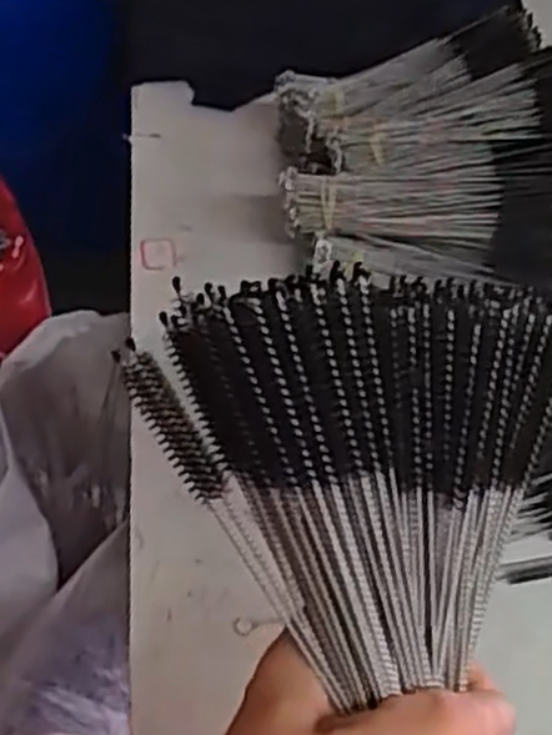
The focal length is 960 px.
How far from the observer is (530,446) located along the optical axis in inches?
10.46

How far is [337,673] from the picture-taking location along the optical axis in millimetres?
260

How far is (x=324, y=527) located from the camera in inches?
9.97

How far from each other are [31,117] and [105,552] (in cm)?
106.9

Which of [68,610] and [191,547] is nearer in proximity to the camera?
[191,547]

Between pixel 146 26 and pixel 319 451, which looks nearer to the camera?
pixel 319 451

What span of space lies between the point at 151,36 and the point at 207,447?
3.091 ft

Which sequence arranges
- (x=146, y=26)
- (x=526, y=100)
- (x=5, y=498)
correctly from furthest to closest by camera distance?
(x=146, y=26) > (x=5, y=498) > (x=526, y=100)

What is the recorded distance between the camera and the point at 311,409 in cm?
24.7

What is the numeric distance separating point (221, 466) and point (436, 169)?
0.43m

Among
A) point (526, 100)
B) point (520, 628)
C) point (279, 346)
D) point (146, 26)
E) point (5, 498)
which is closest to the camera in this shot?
point (279, 346)

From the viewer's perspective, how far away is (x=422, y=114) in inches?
27.12

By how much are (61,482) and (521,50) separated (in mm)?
517

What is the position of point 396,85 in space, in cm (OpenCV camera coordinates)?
(9.6, -22.1, 76.1)

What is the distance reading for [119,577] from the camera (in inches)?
26.86

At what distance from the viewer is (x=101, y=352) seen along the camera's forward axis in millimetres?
902

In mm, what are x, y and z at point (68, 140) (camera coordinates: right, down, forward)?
(-329, -360, 1569)

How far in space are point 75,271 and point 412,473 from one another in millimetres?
1456

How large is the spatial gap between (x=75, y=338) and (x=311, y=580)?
66.0 centimetres

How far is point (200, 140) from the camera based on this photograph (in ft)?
2.80

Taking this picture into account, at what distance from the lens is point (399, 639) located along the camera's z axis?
25.9 cm

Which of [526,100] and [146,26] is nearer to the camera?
[526,100]

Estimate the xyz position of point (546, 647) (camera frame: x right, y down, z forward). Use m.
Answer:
(0.136, 0.141, 0.468)
